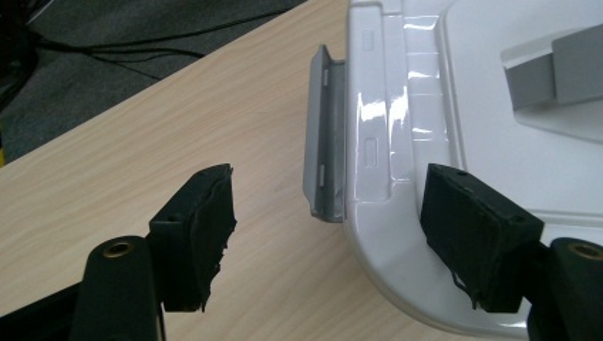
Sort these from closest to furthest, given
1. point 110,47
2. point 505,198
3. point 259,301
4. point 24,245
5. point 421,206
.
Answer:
1. point 505,198
2. point 421,206
3. point 259,301
4. point 24,245
5. point 110,47

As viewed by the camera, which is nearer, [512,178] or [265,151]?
[512,178]

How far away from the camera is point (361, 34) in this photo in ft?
0.509

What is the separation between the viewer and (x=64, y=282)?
0.245 m

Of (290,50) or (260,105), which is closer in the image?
(260,105)

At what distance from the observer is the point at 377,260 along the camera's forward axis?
3.81 inches

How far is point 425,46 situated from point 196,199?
148 millimetres

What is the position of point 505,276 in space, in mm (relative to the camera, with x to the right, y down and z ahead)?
(47, 24, 69)

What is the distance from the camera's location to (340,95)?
166 mm

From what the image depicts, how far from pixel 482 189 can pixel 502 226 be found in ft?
0.050

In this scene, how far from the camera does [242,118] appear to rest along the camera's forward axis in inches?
11.17

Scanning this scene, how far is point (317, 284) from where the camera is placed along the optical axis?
0.220 meters

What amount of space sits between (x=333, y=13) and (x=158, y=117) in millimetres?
207

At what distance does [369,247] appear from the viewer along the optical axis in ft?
0.325

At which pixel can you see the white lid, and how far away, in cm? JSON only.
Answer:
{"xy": [406, 128], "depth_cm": 13.3}

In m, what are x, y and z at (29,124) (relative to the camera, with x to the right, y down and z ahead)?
(-1.018, -0.171, 1.148)

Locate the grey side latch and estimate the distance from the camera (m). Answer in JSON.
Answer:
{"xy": [326, 134], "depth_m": 0.145}

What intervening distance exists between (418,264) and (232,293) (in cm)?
16.8

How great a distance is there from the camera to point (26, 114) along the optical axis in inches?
45.99
